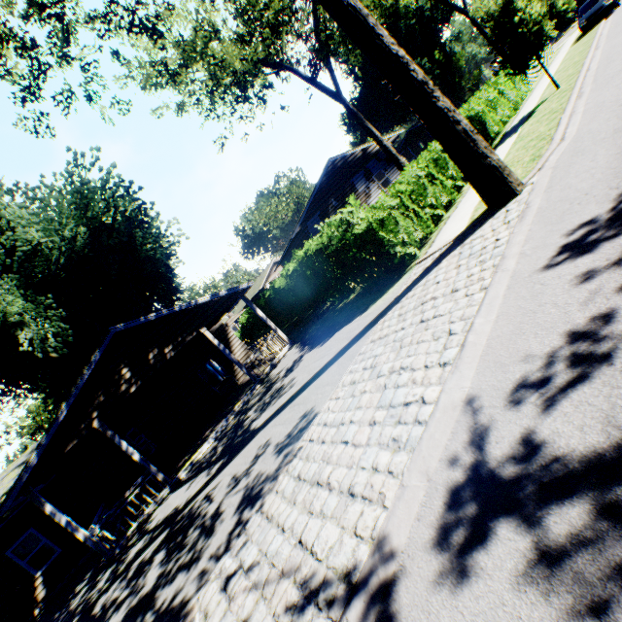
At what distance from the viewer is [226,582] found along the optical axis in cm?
454

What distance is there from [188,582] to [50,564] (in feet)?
41.9

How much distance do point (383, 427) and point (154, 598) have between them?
19.1 feet

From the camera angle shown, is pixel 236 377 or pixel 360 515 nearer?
pixel 360 515

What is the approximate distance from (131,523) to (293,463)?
33.5ft

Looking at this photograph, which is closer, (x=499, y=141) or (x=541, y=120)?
(x=541, y=120)

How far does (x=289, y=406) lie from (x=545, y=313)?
6.52 metres

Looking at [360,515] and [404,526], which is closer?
[404,526]

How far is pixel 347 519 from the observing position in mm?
3686

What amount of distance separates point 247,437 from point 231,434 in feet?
6.56

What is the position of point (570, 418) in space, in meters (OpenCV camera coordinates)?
(2.23, 0.92, 2.66)

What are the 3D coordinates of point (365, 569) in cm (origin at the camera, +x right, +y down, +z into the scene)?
(53, 251, 303)

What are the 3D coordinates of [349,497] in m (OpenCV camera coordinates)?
(0.49, 2.36, 3.94)

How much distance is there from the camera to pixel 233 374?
1862 cm

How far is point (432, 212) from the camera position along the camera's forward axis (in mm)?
11195

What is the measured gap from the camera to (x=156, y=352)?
12570 millimetres

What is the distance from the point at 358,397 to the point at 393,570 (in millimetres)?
3098

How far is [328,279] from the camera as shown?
12.5 meters

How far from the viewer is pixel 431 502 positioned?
9.98ft

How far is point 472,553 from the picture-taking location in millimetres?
2436

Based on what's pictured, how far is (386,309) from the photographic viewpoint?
344 inches

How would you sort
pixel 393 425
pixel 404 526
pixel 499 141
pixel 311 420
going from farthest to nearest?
pixel 499 141 → pixel 311 420 → pixel 393 425 → pixel 404 526

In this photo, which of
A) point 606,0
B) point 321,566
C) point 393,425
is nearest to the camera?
point 321,566
